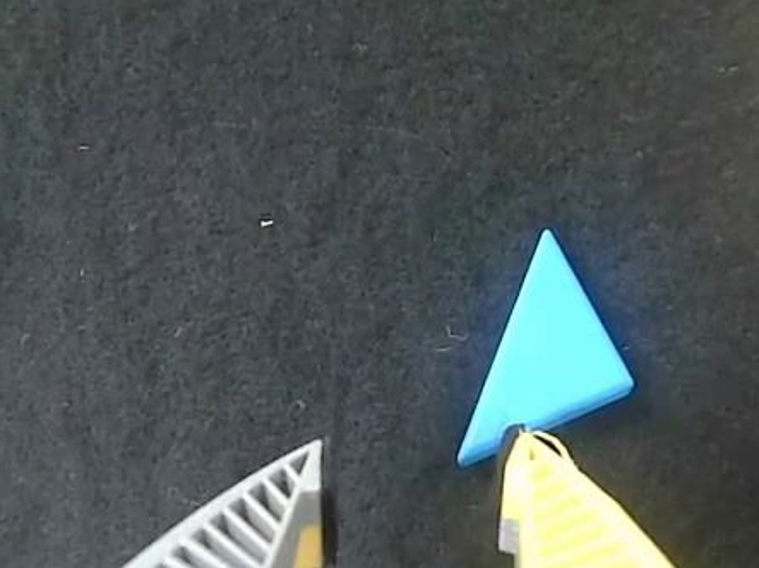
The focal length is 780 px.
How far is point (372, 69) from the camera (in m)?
0.171
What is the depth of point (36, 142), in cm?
19.0
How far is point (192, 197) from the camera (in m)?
0.175
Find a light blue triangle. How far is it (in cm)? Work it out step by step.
Pixel: (543, 361)
Edge pixels: (499, 345), (627, 393)
Apparent span = sqrt((627 - 499)**2 + (393 - 345)**2) = 137 px
Actual span ~ 2.4 cm
Depth = focal length * actual span / apparent span = 780 * 2.4 / 137 = 13.7 cm
